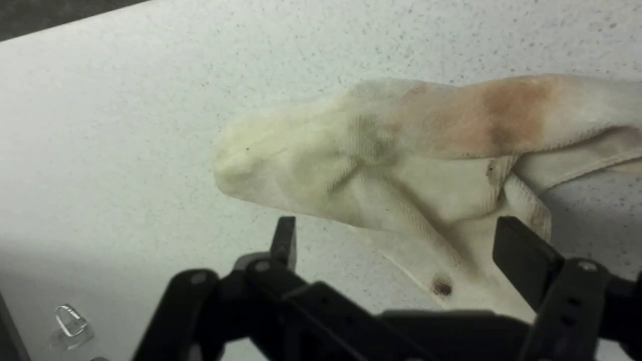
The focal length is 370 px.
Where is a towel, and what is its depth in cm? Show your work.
Position in the image: (321, 160)
Edges: (427, 82), (427, 292)
Span in the image = 292 - 82 = 210 px
True span ≈ 15.6 cm
Depth = focal length × true span / span in the image = 370 × 15.6 / 210 = 27.5 cm
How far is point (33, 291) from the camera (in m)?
0.57
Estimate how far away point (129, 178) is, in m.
0.39
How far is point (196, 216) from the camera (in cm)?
36.8
